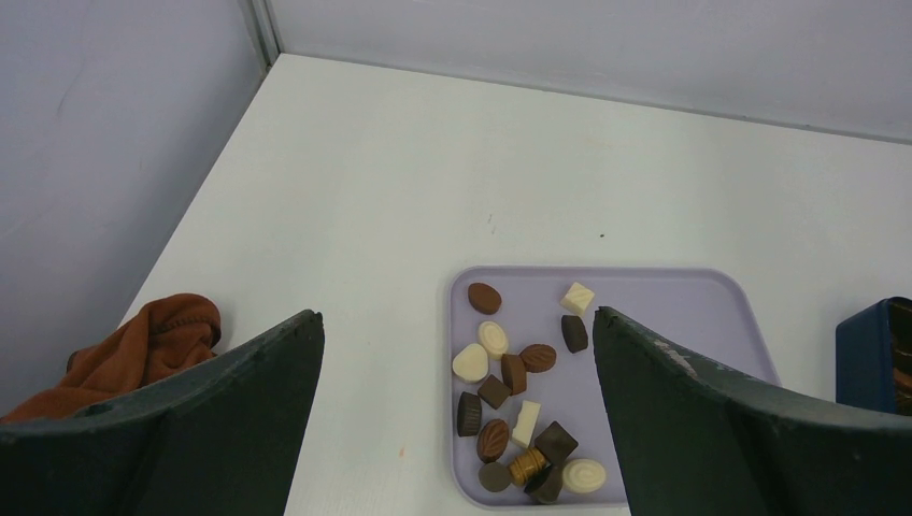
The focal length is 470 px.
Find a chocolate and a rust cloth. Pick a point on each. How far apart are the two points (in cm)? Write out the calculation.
Chocolate: at (470, 403), depth ≈ 38.9 cm
Rust cloth: at (162, 341), depth ≈ 36.7 cm
Gap in the image plane ≈ 25.2 cm
Depth gap = 38.9 − 36.7 = 2.2 cm
Straight-line distance = √(gap in the image plane² + depth gap²) = √(25.2² + 2.2²) = 25.3 cm
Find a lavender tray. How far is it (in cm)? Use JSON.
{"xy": [688, 301], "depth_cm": 47.8}
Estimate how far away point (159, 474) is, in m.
0.07
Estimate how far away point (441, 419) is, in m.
0.40
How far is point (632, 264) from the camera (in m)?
0.50
